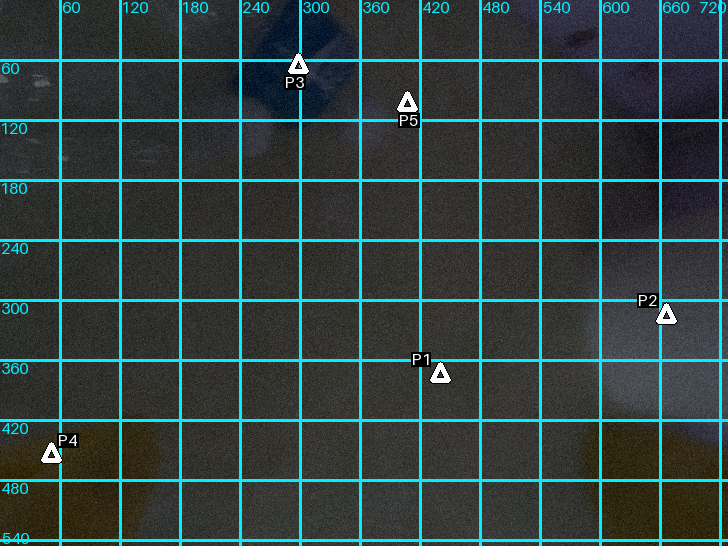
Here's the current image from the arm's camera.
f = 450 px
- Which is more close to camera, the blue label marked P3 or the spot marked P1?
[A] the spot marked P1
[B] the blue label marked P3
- [B]
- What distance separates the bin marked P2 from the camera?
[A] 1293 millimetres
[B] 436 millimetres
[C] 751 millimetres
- [B]
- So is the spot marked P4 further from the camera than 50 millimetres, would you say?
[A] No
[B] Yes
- [B]
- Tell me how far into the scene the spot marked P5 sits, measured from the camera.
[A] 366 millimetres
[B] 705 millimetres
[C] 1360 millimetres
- [A]
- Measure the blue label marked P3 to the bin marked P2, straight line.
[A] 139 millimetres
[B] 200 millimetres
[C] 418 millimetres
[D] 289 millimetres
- [C]
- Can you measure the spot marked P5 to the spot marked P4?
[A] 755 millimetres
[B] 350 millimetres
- [B]
